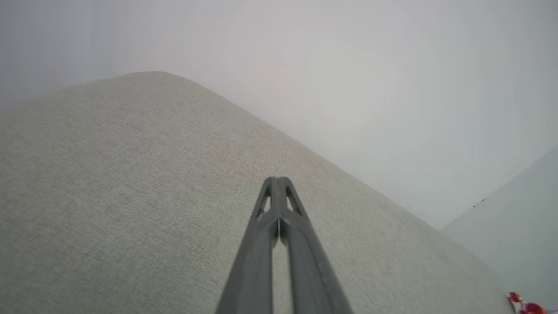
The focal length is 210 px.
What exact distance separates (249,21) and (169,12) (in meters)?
0.23

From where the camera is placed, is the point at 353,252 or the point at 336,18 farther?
the point at 336,18

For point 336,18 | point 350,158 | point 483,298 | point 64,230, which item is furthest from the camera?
point 350,158

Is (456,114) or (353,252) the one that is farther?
(456,114)

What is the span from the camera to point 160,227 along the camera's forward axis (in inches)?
7.48

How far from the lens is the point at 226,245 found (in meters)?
0.21

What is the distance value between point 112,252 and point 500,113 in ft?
2.90

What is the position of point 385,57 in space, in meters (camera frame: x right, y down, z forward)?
(0.278, -0.240, 0.554)

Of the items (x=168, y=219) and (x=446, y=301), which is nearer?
(x=168, y=219)

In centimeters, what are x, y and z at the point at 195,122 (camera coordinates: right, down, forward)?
(-13.1, -4.3, 34.3)

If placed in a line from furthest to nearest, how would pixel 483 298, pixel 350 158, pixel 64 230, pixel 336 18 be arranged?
pixel 350 158 > pixel 336 18 > pixel 483 298 > pixel 64 230

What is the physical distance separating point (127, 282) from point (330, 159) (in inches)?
24.94

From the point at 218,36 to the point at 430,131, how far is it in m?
0.67

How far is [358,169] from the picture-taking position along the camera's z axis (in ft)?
2.37

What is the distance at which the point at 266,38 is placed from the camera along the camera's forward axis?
0.58m

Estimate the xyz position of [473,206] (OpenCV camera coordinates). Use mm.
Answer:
(761, 224, 809)

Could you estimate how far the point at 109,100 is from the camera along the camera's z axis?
0.29 m

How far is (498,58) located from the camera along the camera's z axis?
1.678ft

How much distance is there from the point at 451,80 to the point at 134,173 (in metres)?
0.73

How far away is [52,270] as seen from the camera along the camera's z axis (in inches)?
5.36

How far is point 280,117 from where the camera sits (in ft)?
2.21

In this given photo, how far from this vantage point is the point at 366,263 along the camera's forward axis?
0.918 ft

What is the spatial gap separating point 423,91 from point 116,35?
0.91 m
